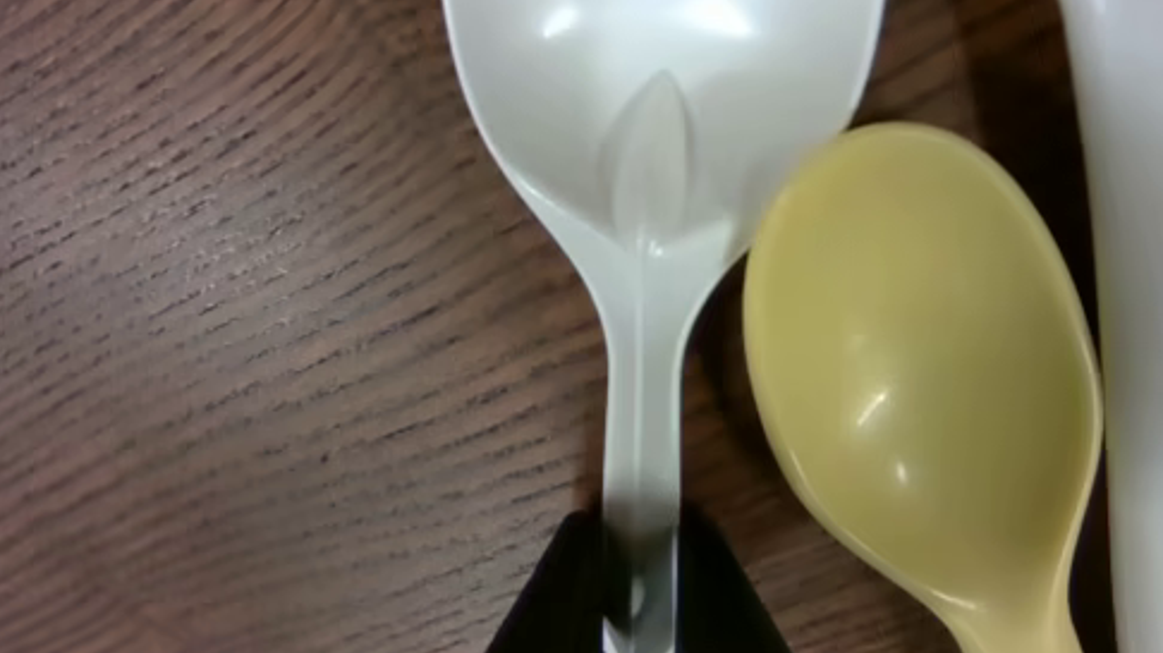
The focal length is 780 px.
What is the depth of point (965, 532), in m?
0.080
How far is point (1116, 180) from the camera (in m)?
0.070
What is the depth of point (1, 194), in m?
0.088
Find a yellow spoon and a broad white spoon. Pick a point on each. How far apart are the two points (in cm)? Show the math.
Yellow spoon: at (920, 364), depth ≈ 7.5 cm
Broad white spoon: at (659, 53), depth ≈ 7.4 cm
Difference in the image plane ≈ 3.9 cm
Depth difference = 7.5 - 7.4 = 0.1 cm
Total distance = sqrt(difference in the image plane^2 + depth difference^2) = sqrt(3.9^2 + 0.1^2) = 3.9 cm
